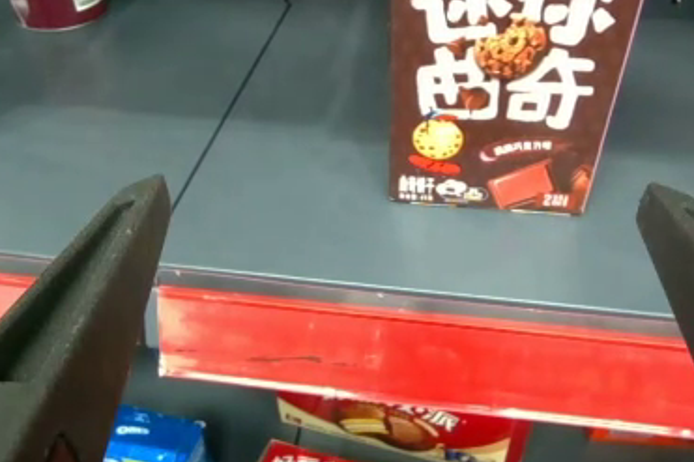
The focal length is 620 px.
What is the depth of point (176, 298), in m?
0.247
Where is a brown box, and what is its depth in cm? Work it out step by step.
Location: (530, 40)
Edges: (392, 39), (628, 47)
Size in pixels = √((628 − 392)² + (47 − 39)²) = 236 px
Physical size ≈ 8.3 cm
Distance = focal length × physical size ÷ size in pixels = 620 × 8.3 ÷ 236 = 21.8 cm
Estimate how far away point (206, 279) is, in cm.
25.0
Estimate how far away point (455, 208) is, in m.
0.276
